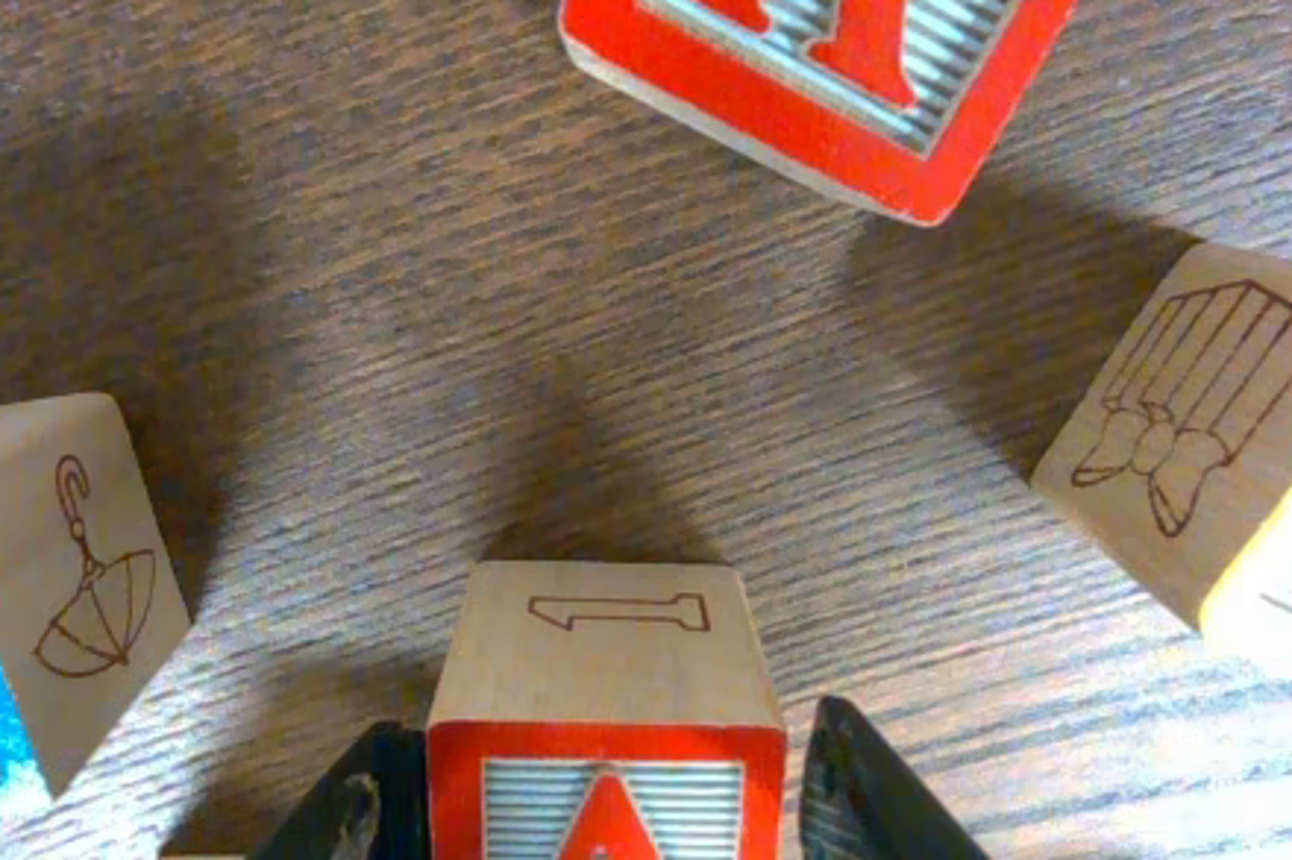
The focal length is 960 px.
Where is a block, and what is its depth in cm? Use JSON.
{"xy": [606, 735], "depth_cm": 7.9}
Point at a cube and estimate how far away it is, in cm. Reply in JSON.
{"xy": [1284, 459], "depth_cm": 7.2}
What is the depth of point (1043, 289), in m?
0.097
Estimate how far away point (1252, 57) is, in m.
0.090
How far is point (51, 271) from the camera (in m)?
0.099
